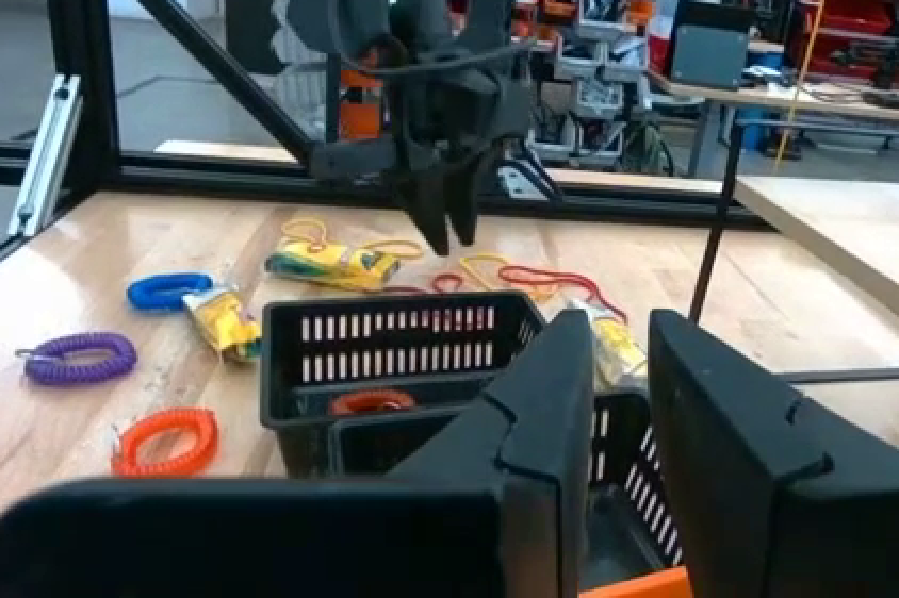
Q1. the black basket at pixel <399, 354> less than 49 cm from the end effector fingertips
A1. yes

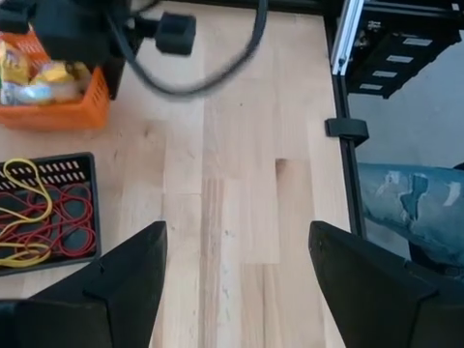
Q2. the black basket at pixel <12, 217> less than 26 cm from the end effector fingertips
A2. no

